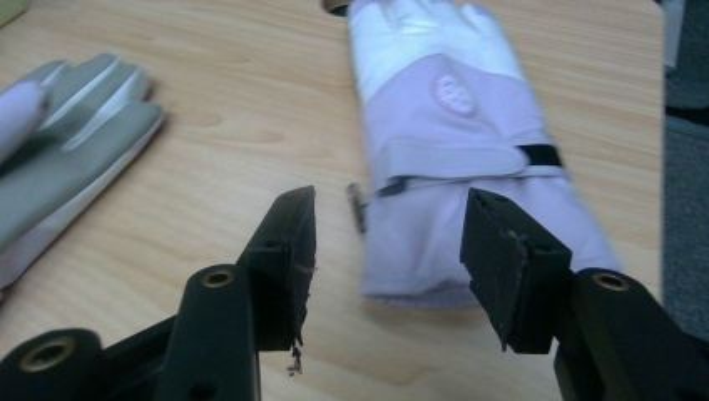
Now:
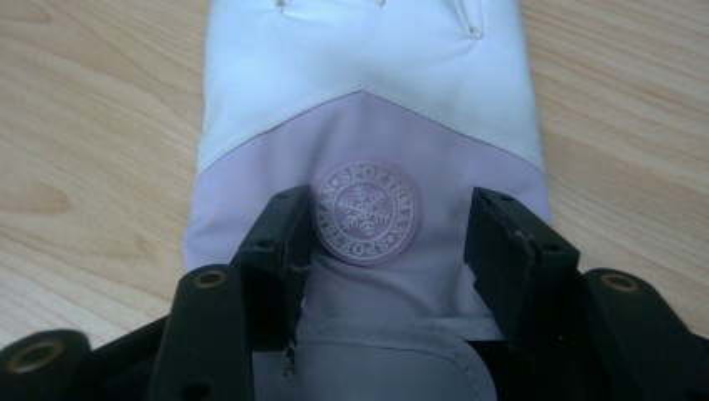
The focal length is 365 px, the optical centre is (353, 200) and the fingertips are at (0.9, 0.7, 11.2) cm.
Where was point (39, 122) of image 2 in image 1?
[256, 105]
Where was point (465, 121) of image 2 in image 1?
[486, 67]
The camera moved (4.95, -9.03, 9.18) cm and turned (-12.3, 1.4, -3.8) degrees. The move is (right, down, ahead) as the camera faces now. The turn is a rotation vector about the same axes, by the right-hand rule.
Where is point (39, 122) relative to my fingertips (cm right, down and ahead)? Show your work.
Match in image 1: (256, 105)
Lens distortion: small
Without the rotation = (256, 105) rotated by (12.3, -1.4, 3.8) degrees = (247, 6)
Parallax in x = 247 - 39 = 208 px
Pixels from centre = 247 - 353 = -106 px
Depth = (focal length * move right - pixels from centre * move ahead) / parallax = (365 * 4.95 - (-106) * 9.18) / 208 = (1806.75 - (-973.08)) / 208 = 2779.83 / 208 = 13.4 cm
Right of the camera: about -11.7 cm
Down from the camera: about -2.9 cm
From the fingertips = (right, down, depth) - fingertips = (-11.7, -2.9, 13.4) - (0.9, 0.7, 11.2) = (-12.6, -3.6, 2.2) cm
Between the fingers? no
